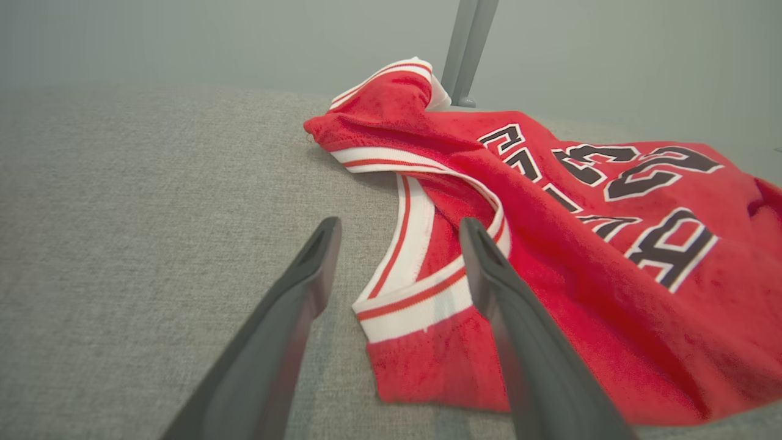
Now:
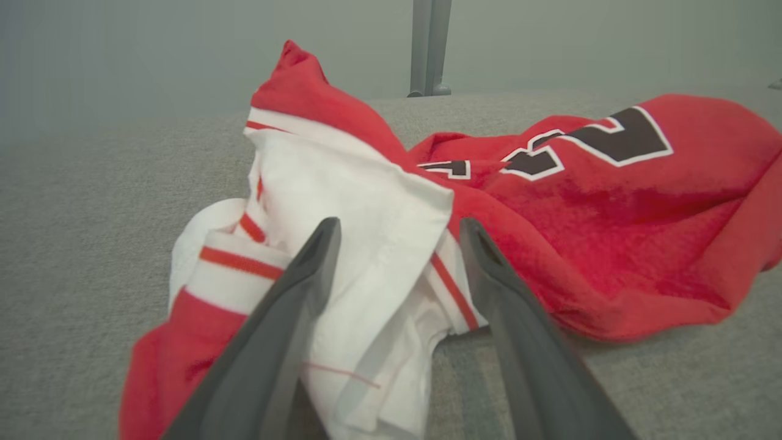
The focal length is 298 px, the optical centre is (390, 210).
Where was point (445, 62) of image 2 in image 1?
[475, 78]
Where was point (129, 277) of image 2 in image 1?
[191, 230]
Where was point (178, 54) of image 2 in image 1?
[220, 26]
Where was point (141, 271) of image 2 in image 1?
[202, 226]
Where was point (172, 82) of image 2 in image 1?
[209, 51]
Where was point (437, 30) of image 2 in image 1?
[473, 46]
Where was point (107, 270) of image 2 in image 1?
[168, 220]
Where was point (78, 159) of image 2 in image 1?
[130, 110]
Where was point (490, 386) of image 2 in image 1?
hidden
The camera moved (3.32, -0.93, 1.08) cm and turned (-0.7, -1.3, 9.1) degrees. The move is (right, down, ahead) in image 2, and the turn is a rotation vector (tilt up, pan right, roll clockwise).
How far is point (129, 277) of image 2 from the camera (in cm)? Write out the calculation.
Match in image 1: (191, 230)
Lens distortion: too large to triangulate
Depth ~ 14.4 cm
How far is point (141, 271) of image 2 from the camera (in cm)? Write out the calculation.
Match in image 1: (202, 226)
Lens distortion: too large to triangulate
Depth ~ 14.6 cm
